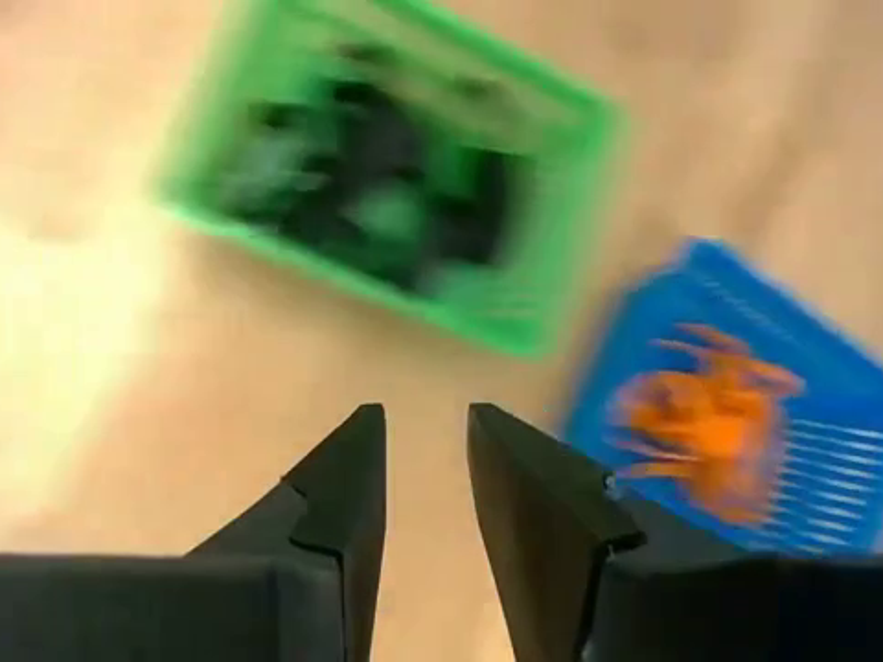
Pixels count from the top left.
Query: Using clock directions with 12 straight ahead, is the blue basket seen at (863, 444) nearer 3 o'clock or 9 o'clock for someone in front of the camera facing it? Return JSON.
Result: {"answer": "9 o'clock"}
Query: If the robot turns its camera a little to the left, does the blue basket seen at (863, 444) move toward the middle of the view? Return JSON.
Result: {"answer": "no"}
